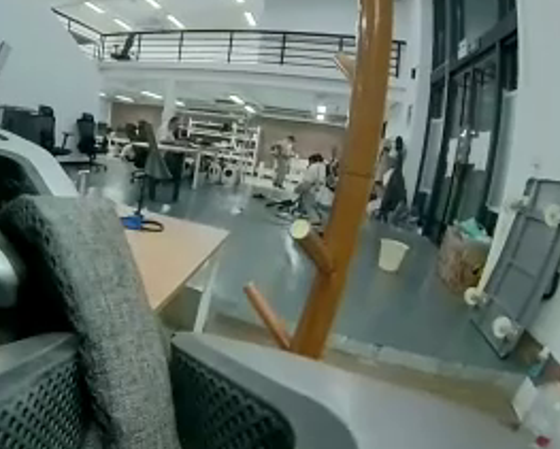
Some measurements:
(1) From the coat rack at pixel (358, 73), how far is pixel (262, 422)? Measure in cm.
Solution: 29.7
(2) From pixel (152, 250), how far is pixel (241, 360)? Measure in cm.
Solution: 127.9
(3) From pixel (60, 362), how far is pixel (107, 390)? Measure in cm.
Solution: 1.9
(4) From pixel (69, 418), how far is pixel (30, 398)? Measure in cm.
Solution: 2.4
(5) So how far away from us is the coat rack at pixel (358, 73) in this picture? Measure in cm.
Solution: 29.7
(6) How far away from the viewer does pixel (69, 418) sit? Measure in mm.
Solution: 83
